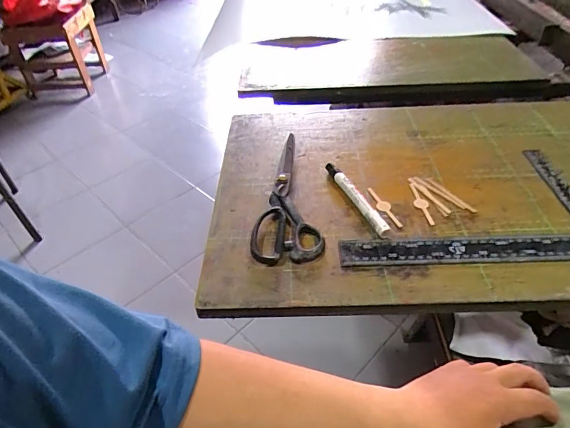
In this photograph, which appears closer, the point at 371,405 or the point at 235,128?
the point at 371,405

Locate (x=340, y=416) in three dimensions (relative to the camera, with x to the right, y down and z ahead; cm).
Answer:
(3.9, 14.0, 27.3)

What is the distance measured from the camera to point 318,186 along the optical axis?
544 millimetres

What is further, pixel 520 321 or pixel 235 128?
pixel 520 321

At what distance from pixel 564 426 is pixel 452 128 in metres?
0.448

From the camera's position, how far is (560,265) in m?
0.422

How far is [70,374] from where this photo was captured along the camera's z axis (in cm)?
22.1

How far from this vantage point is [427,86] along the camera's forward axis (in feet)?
2.578

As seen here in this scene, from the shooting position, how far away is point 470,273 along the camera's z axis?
1.373ft

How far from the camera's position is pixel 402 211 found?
1.619ft

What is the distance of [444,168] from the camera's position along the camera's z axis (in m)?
0.558

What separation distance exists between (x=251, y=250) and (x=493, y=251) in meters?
0.269

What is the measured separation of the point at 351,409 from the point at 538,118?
61.0 centimetres

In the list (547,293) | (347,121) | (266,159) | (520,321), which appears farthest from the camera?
(520,321)

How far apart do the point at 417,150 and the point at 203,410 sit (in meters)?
0.476

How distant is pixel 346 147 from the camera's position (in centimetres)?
59.9

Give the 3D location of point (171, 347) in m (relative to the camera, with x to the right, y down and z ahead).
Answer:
(-0.079, 0.093, 0.275)

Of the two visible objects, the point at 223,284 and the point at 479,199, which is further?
the point at 479,199

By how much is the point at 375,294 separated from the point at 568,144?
0.425 m

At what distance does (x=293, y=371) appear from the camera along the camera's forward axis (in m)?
0.293

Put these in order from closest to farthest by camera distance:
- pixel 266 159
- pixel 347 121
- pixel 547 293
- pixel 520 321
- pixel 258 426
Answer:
1. pixel 258 426
2. pixel 547 293
3. pixel 266 159
4. pixel 347 121
5. pixel 520 321

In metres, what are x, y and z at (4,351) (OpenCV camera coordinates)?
(-0.138, 0.068, 0.195)

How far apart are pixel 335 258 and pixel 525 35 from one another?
3.390 feet
